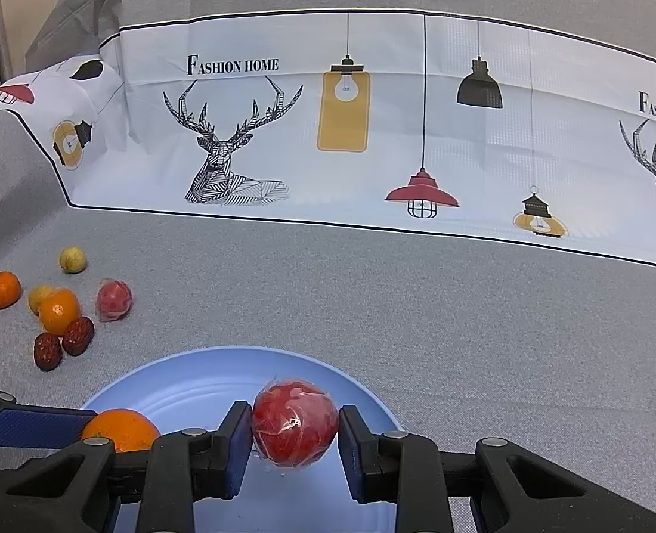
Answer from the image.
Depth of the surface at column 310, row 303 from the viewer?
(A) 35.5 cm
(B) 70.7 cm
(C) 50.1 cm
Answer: (A) 35.5 cm
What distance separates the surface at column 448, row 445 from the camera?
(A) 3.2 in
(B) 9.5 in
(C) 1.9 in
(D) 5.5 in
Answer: (B) 9.5 in
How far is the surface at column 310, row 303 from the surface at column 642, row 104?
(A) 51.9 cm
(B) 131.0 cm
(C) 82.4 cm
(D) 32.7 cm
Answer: (A) 51.9 cm
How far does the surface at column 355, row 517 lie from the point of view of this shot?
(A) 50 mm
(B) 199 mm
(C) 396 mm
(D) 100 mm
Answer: (B) 199 mm
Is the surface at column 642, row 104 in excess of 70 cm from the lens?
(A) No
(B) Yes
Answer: (A) No
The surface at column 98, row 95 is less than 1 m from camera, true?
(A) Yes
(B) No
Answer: (A) Yes
